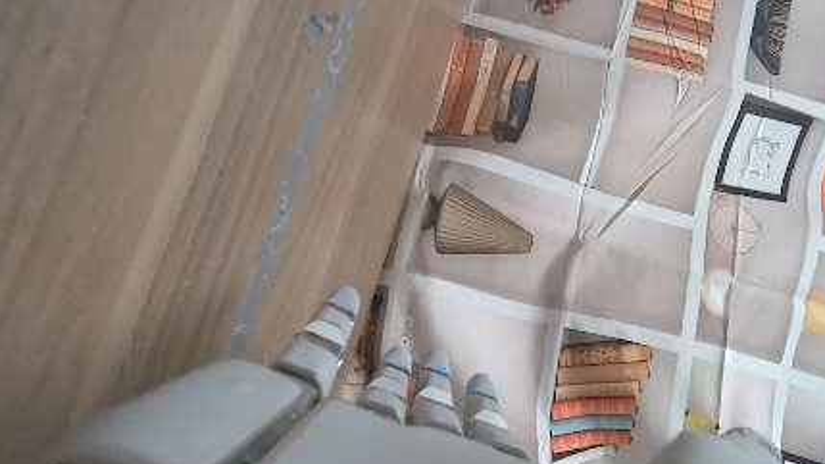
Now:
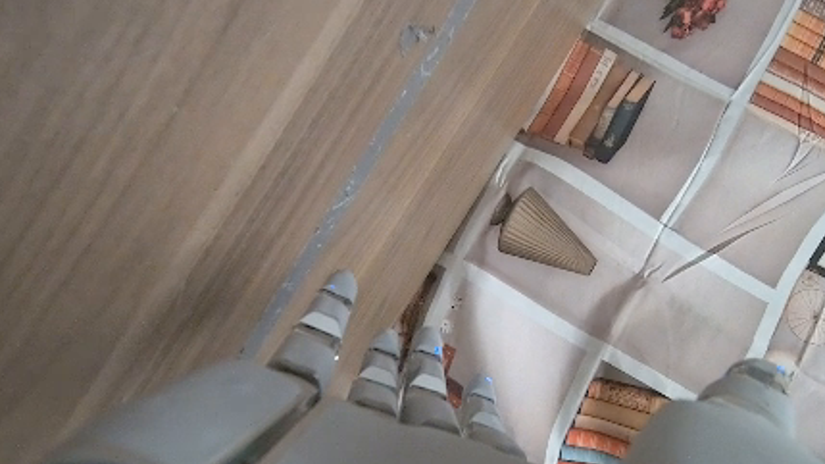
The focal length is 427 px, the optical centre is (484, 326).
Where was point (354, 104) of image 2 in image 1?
[273, 108]
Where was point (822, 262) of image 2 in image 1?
[725, 181]
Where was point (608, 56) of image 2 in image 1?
[491, 44]
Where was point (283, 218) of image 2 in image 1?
[224, 247]
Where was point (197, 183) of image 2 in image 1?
[123, 212]
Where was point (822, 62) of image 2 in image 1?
[675, 8]
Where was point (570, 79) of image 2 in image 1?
[460, 74]
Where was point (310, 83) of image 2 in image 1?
[225, 83]
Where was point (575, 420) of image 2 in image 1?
[556, 394]
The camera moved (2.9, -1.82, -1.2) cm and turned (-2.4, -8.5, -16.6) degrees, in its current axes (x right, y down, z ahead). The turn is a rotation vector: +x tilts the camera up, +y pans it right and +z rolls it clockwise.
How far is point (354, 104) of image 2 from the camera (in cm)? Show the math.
In image 1: (273, 108)
Lens distortion: small, but non-square pixels can throw off triangulation
Estimated depth ≈ 21.4 cm
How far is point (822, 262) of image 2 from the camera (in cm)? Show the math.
In image 1: (725, 181)
Lens distortion: small, but non-square pixels can throw off triangulation
Estimated depth ≈ 49.9 cm
